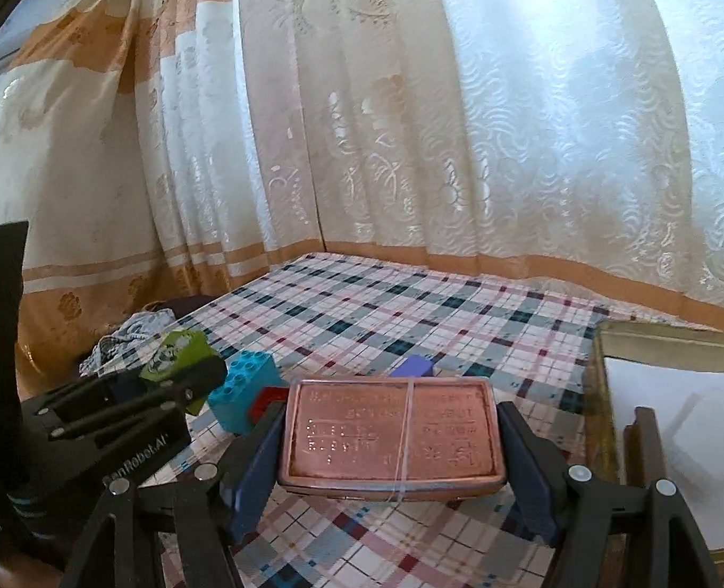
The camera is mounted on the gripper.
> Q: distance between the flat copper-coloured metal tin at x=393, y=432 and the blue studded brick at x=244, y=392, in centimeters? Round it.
17 cm
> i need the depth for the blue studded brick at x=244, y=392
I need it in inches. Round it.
9 in
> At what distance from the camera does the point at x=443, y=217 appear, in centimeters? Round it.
43 cm
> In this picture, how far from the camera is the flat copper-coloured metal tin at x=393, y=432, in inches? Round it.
4 in
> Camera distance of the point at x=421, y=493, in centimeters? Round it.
8 cm
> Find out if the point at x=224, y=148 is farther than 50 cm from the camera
yes
